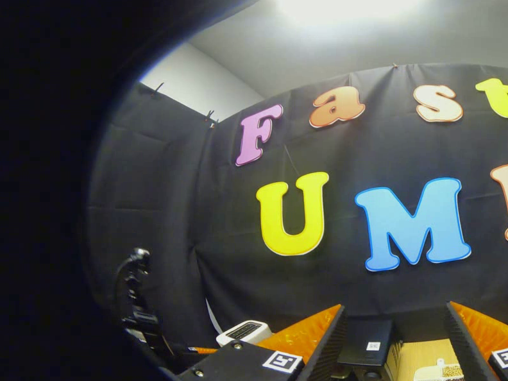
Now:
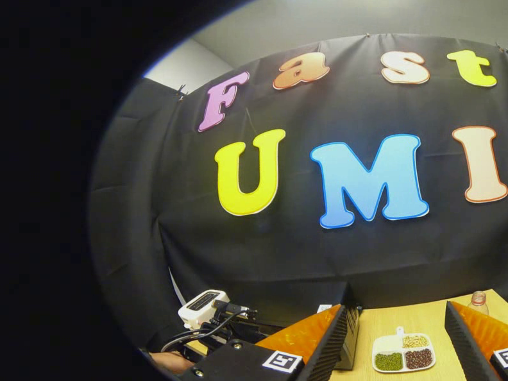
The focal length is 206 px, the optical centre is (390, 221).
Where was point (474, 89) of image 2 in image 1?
[506, 122]
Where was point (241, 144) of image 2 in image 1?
[283, 185]
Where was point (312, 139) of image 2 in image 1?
[354, 182]
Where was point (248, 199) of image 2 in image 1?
[294, 240]
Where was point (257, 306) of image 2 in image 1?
hidden
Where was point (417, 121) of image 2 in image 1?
[456, 162]
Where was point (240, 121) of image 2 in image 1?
[280, 159]
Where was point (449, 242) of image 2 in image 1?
[490, 280]
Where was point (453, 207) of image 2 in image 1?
[493, 248]
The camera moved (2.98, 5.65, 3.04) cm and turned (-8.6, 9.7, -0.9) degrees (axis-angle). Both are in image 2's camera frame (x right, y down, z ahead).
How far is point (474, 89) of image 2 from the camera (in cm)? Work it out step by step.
Same point in image 1: (506, 122)
Lens distortion: too large to triangulate
Depth ≈ 59.2 cm
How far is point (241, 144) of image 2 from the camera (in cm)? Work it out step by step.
Same point in image 1: (283, 185)
Lens distortion: too large to triangulate
Depth ≈ 55.7 cm
